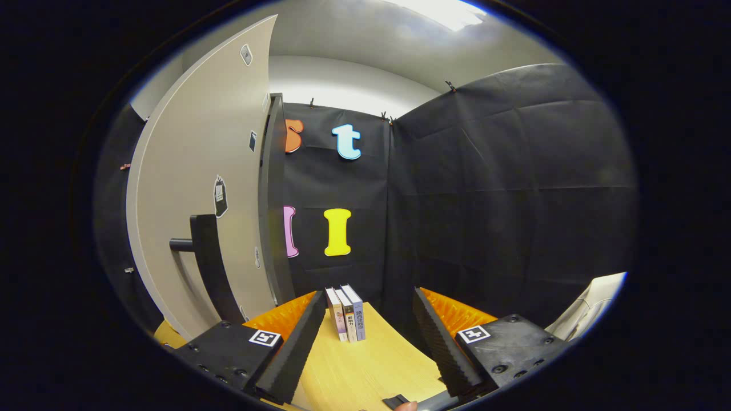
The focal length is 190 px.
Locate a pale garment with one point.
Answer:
(588, 302)

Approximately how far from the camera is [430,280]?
754mm

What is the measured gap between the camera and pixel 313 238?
35.51 inches

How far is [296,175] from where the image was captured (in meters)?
0.862

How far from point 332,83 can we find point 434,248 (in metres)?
1.367

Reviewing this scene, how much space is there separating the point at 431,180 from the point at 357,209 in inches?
17.08

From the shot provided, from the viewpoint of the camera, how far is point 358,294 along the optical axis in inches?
38.98

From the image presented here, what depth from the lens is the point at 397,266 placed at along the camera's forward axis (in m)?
0.963

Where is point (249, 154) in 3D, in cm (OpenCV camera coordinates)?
(-20.5, -10.9, 25.6)

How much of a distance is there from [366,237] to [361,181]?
35.6 cm

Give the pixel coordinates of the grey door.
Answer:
(200, 188)

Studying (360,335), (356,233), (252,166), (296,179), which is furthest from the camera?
(356,233)

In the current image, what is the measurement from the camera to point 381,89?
3.839 ft

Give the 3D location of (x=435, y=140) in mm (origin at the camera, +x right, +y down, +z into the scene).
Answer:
(321, -370, 764)

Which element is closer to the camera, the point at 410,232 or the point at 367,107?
the point at 410,232

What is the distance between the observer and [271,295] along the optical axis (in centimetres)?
32.7

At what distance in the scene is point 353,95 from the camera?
1054 millimetres

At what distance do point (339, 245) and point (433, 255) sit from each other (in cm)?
49.1

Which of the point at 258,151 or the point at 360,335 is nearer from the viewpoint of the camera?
the point at 258,151
